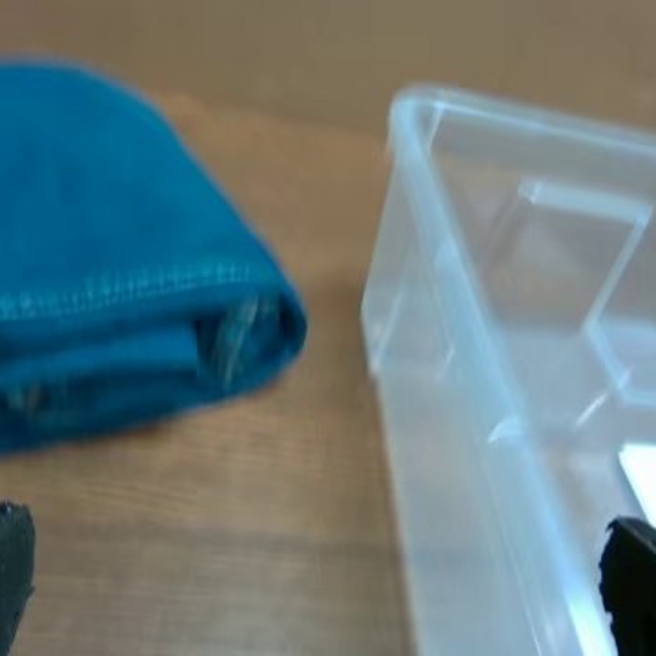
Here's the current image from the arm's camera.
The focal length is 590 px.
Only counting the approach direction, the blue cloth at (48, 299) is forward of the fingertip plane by 15.2 cm.
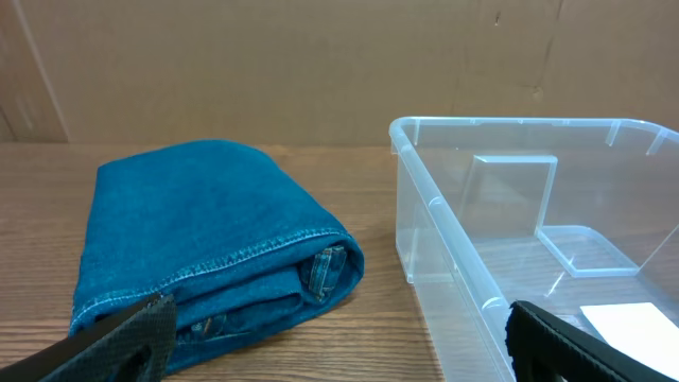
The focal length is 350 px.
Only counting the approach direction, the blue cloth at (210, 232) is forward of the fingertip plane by 17.9 cm.
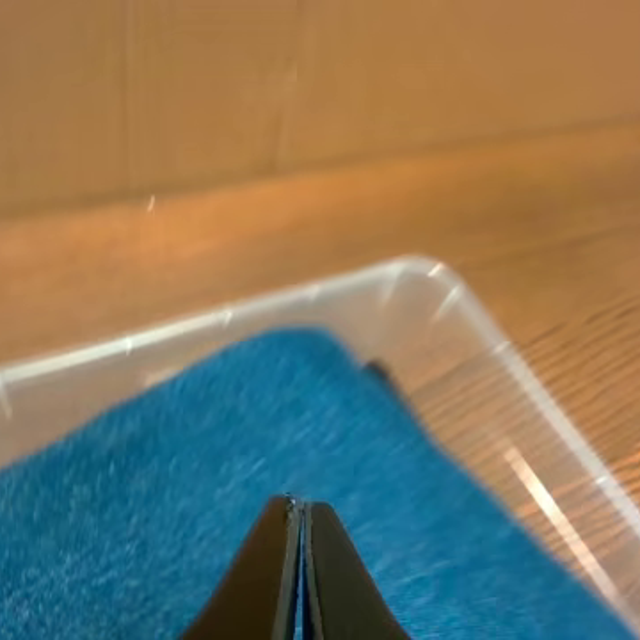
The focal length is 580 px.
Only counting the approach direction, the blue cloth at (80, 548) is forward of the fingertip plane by 8.7 cm.
